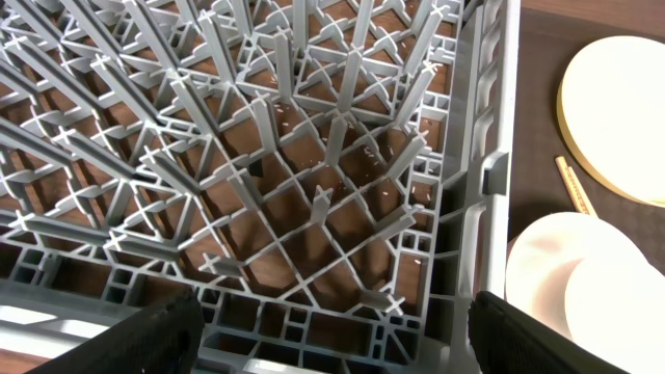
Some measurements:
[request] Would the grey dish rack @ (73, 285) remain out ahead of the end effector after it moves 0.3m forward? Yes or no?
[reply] no
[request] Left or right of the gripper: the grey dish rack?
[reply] left
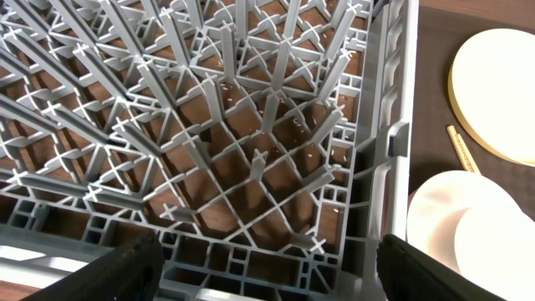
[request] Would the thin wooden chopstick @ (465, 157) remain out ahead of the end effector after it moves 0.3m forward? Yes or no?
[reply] no
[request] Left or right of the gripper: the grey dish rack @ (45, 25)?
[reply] left
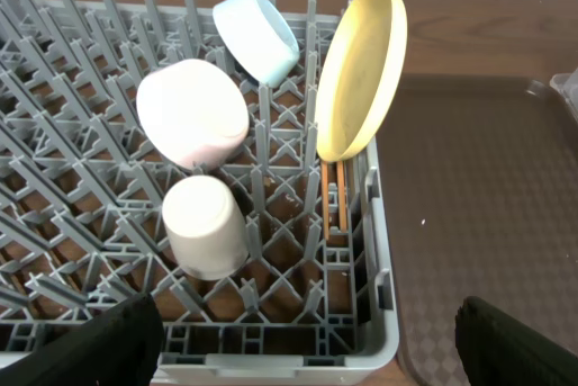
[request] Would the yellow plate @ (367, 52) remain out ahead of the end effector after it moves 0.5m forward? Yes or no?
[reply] no
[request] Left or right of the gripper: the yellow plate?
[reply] right
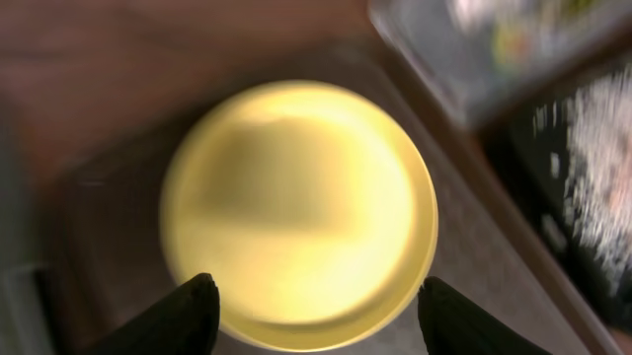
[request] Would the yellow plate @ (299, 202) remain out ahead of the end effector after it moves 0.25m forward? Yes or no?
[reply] no
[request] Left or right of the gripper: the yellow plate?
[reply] left
